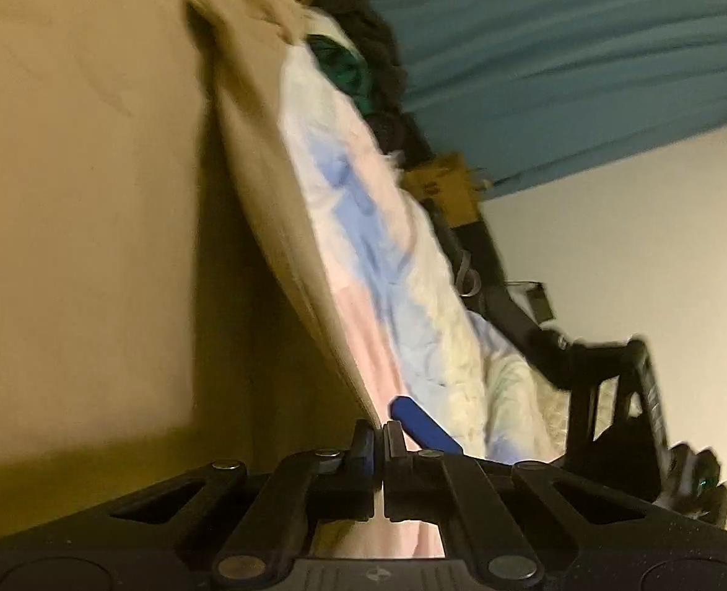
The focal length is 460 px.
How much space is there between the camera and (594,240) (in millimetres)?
1886

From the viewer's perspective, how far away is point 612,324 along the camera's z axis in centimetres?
165.8

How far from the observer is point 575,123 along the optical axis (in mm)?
1840

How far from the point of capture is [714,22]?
1.28 meters

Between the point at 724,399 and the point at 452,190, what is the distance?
1.39m

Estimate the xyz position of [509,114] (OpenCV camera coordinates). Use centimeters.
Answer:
(62.2, -78.8, 182.1)

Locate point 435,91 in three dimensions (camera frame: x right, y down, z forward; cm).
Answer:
(28.3, -82.5, 172.6)

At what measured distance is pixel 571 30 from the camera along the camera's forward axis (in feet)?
4.76

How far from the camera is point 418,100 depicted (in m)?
1.74

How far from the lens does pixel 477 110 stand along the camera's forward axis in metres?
1.80

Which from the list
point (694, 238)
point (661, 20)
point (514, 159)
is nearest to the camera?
point (661, 20)

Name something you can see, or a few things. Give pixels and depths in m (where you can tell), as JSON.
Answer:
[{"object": "shirt", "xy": [52, 199]}, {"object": "cardboard box", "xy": [443, 188], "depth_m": 1.880}]

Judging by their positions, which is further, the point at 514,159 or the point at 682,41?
the point at 514,159

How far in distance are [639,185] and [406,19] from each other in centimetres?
131.6

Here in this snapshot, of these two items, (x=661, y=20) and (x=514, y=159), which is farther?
(x=514, y=159)

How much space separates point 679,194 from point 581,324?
834mm

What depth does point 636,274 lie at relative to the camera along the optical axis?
5.593ft

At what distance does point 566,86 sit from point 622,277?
0.84 meters
